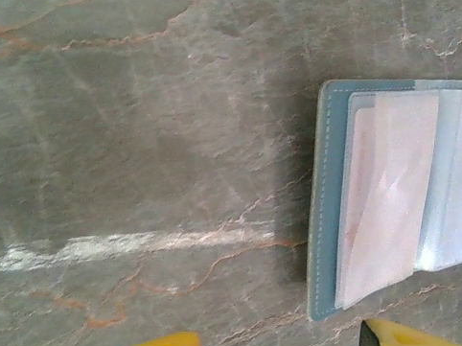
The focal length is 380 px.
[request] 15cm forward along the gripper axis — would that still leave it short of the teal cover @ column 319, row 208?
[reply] no
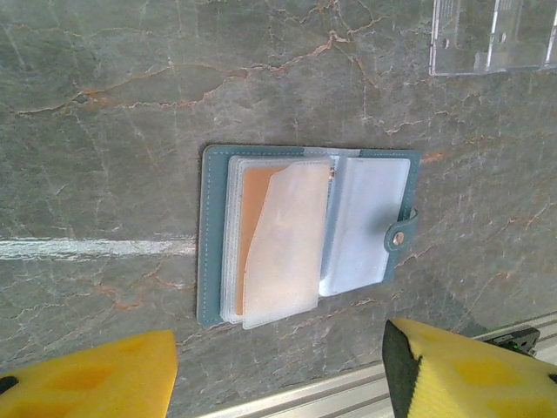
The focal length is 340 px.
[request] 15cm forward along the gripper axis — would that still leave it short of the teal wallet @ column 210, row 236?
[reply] no
